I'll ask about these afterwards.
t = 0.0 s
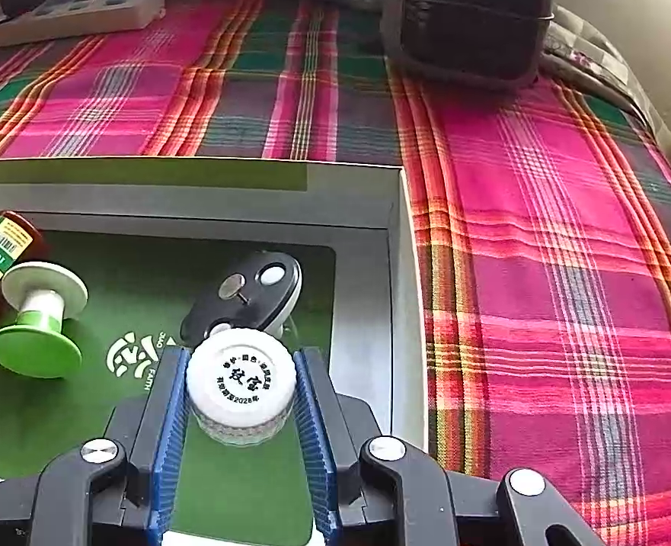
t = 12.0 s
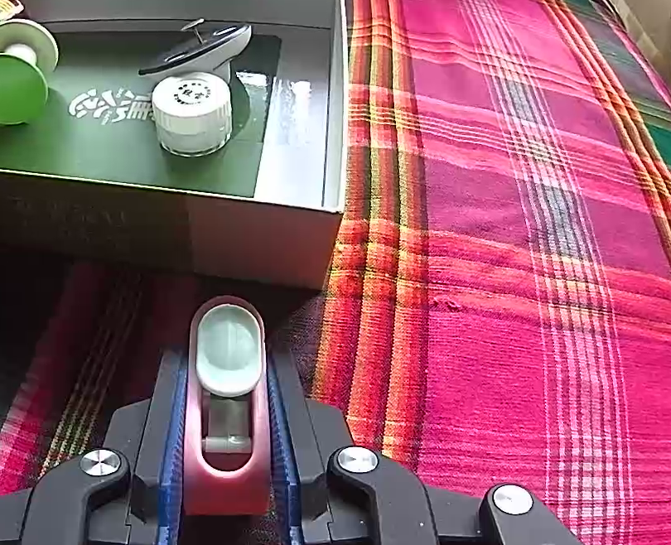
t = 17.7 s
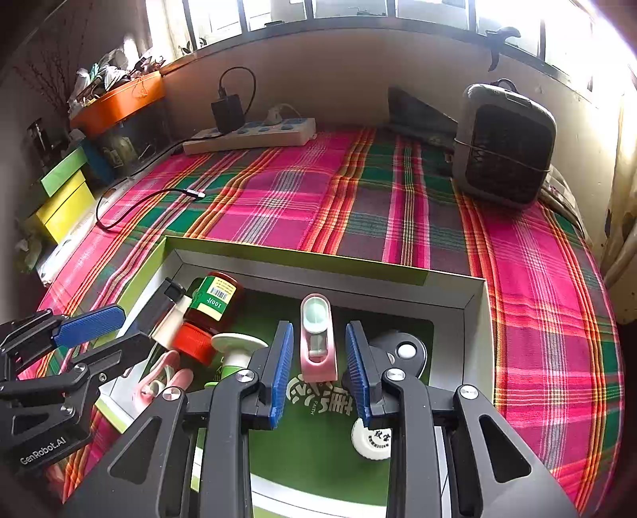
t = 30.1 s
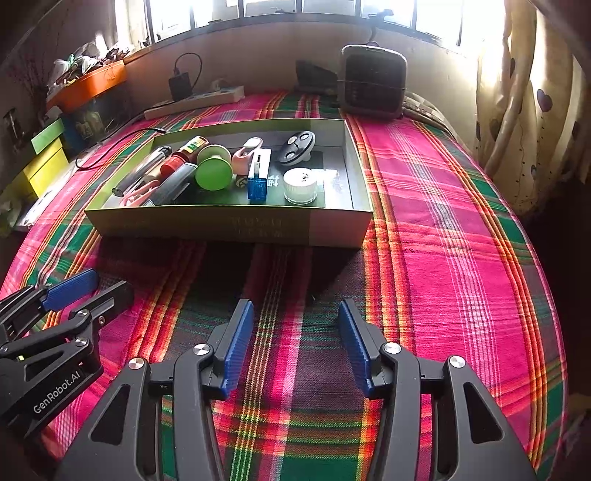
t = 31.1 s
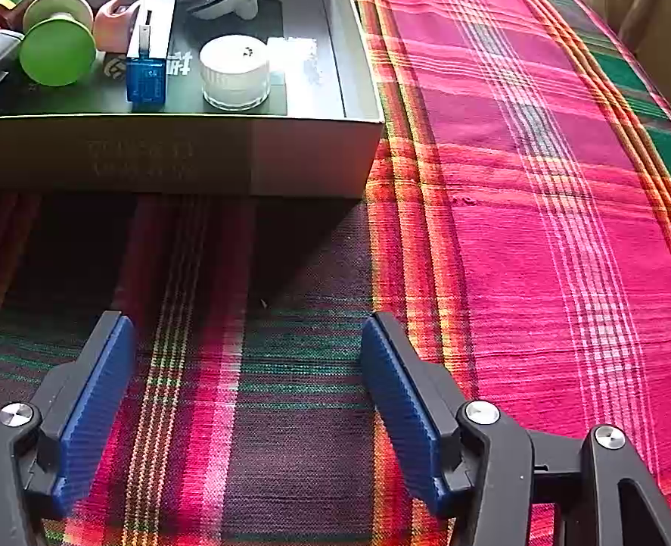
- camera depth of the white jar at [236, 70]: 15 cm
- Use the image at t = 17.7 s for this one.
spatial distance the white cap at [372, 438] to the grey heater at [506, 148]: 27 cm
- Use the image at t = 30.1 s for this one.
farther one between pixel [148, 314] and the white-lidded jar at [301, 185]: the white-lidded jar at [301, 185]
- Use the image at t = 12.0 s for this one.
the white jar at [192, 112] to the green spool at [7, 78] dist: 8 cm
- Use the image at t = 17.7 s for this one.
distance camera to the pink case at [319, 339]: 13 cm
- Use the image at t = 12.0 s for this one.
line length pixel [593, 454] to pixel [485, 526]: 8 cm
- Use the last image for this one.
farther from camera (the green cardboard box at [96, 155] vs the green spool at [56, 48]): the green spool
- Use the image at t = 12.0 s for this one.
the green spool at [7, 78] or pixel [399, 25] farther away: pixel [399, 25]
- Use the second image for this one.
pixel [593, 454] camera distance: 13 cm
